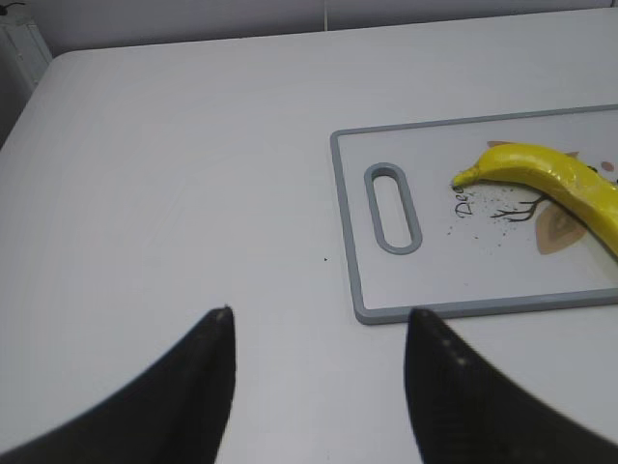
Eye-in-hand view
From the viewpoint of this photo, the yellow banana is 40.6 cm away.
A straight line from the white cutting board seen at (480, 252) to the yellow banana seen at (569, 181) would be 9.9 cm long.
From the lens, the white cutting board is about 39.7 cm away.
